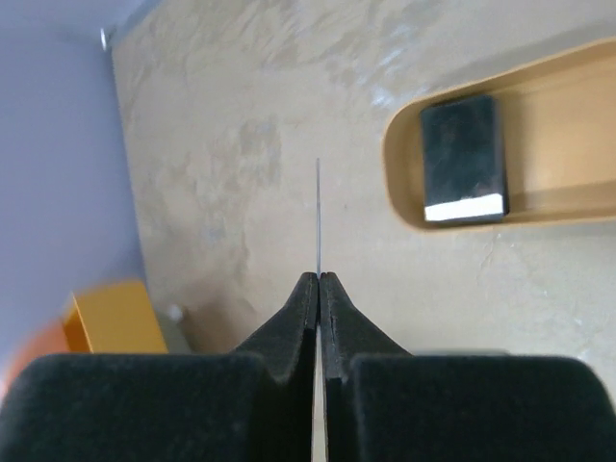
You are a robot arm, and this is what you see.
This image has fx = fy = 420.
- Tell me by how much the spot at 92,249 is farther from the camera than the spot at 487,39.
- 0.444 metres
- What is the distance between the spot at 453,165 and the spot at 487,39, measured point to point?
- 0.099 metres
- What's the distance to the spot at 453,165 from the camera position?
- 0.306 metres
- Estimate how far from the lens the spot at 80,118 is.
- 0.757 metres
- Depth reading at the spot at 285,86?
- 0.460 metres
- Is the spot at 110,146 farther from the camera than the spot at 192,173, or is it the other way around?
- the spot at 110,146
